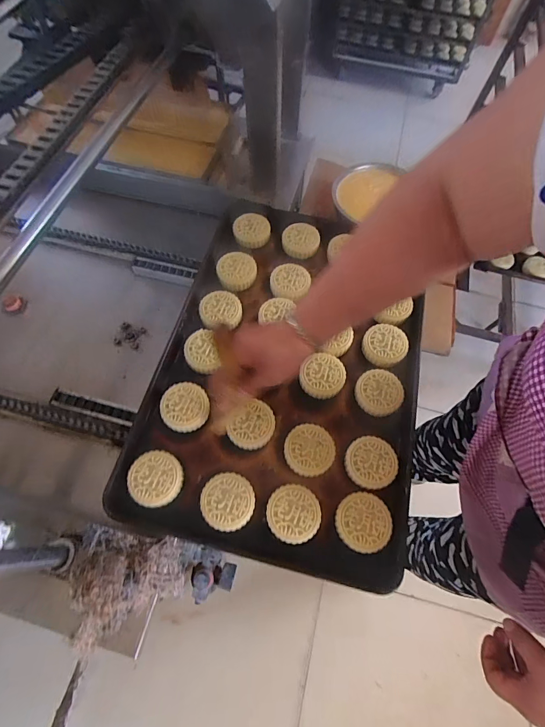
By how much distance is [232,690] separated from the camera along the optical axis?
933 mm

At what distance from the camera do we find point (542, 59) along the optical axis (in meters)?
0.239

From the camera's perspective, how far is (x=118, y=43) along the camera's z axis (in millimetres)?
590

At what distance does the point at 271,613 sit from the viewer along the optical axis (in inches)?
39.79

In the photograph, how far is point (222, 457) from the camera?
518 millimetres

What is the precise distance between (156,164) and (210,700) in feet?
4.282

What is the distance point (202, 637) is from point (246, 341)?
998 mm

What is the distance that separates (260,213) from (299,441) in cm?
45.9

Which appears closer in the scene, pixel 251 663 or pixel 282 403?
pixel 282 403

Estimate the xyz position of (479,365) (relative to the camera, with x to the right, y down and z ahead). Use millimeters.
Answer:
(786, 7, 1332)

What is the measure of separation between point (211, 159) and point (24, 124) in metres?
0.405

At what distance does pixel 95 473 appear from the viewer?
1.733 ft

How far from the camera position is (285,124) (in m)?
0.892

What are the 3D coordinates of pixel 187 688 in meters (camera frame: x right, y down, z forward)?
(-0.227, 0.864, 0.935)

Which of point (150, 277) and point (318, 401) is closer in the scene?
point (318, 401)

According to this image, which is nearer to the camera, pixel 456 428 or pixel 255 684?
pixel 456 428

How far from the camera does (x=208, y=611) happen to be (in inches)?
39.48

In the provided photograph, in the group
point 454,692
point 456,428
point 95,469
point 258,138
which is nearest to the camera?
point 95,469

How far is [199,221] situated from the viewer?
78.4 cm

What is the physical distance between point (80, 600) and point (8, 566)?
107 mm

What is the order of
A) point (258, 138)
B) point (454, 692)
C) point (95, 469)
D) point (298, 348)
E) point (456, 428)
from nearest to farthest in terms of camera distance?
point (298, 348)
point (95, 469)
point (456, 428)
point (258, 138)
point (454, 692)

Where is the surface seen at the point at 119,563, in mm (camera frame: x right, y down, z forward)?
(-195, 254, 446)

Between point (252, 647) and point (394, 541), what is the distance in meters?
0.791
